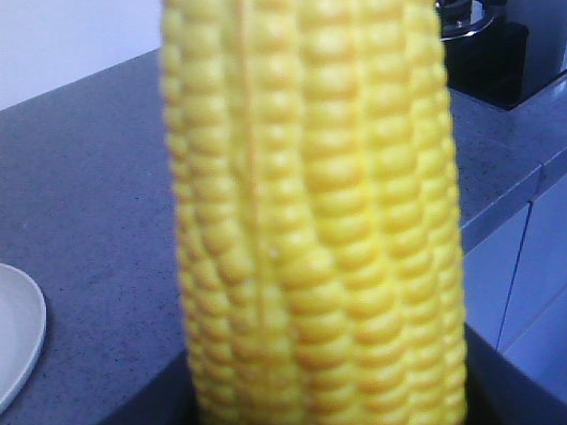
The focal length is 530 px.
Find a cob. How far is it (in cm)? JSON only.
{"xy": [323, 233], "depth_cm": 7.2}
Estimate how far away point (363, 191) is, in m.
0.07
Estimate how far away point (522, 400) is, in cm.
7.8
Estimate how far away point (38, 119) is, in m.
0.71
